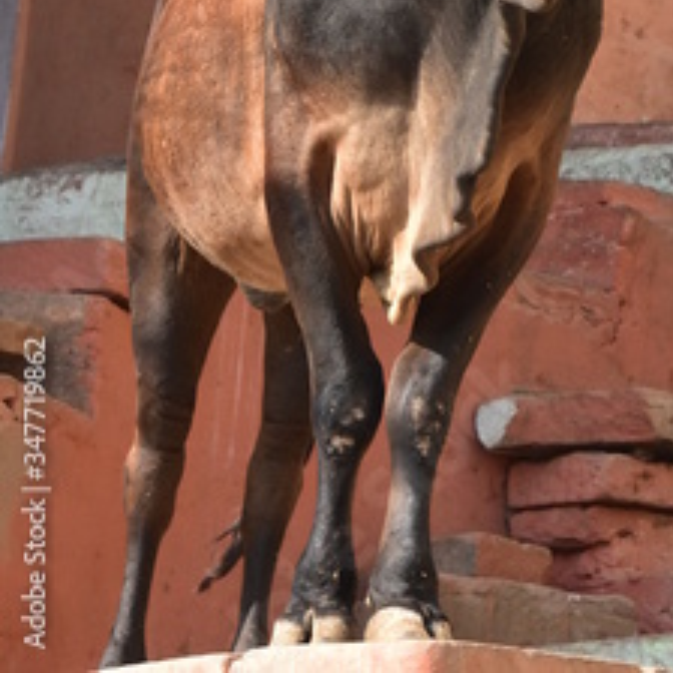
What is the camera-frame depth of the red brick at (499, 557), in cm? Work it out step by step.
Edges: (433, 551), (551, 561)
Physical span parallel to the image plane ≈ 35.6 cm
Span in the image = √((551 − 433)² + (561 − 551)²) = 118 px
Focal length ≈ 3330 px
Depth = focal length × physical span / span in the image = 3330 × 35.6 / 118 = 1004.6 cm
